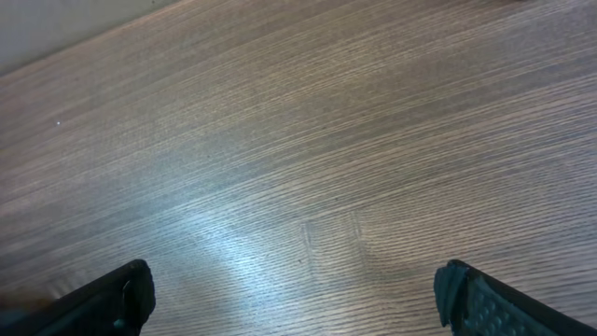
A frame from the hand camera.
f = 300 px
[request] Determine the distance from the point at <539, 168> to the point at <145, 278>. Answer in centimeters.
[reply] 22.7 centimeters
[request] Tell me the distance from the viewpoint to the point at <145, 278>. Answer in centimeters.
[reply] 9.3 centimeters
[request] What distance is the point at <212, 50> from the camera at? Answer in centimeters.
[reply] 30.3 centimeters
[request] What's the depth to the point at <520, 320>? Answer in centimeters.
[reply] 6.4 centimeters
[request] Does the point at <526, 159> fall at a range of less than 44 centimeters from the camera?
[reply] yes
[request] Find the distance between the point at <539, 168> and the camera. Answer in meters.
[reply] 0.192 meters
